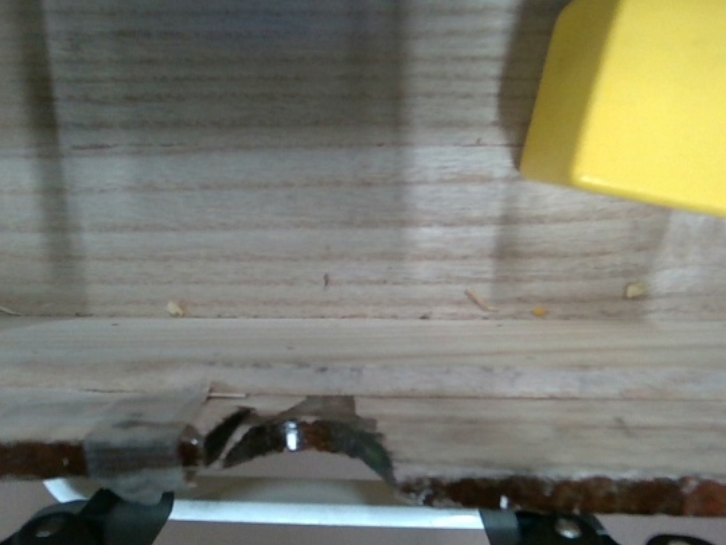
Query: how far away is the surface at (597, 487) from the camera in this shot
Tell me briefly.
Result: 9.7 cm, roughly.
Query: how far away is the surface at (45, 111) from the camera in this shot
Tell me briefly.
Result: 16.3 cm, roughly.
Query: how far away is the surface at (453, 493) from the camera in this shot
Tell me briefly.
Result: 9.7 cm, roughly.
Query: how far away is the surface at (187, 318) from the camera in this shot
Tell me briefly.
Result: 17.8 cm, roughly.
Query: how far away is the surface at (242, 320) from the camera in this shot
Tell me briefly.
Result: 17.6 cm, roughly.
Query: how far away is the surface at (620, 487) from the camera in this shot
Tell me briefly.
Result: 9.7 cm, roughly.
Query: Let me know the depth of the surface at (395, 198). Tell me briefly.
Result: Close to 16.5 cm.
